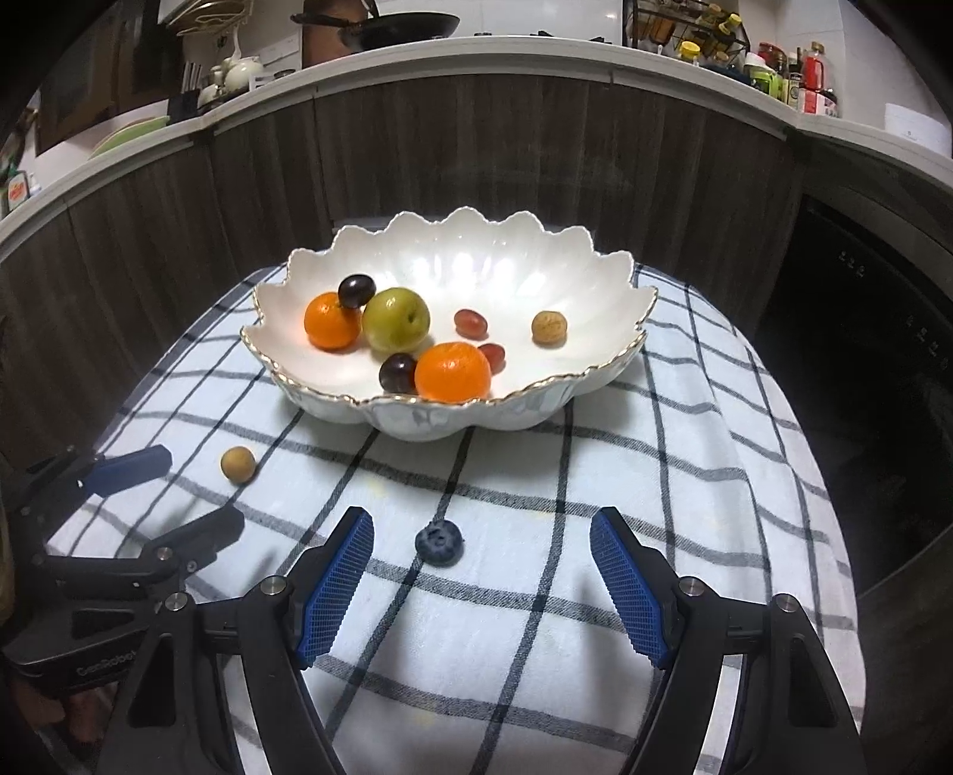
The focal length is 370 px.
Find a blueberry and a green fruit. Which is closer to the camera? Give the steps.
Blueberry: at (438, 545), depth ≈ 15.7 cm
Green fruit: at (395, 321), depth ≈ 23.5 cm
Compare the depths: 15.7 < 23.5
Answer: blueberry
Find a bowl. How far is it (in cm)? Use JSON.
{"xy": [507, 270], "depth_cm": 33.3}
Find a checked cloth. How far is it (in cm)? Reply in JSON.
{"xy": [501, 663], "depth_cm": 12.7}
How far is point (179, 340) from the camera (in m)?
0.287
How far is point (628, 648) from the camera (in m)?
0.127
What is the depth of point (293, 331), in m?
0.245
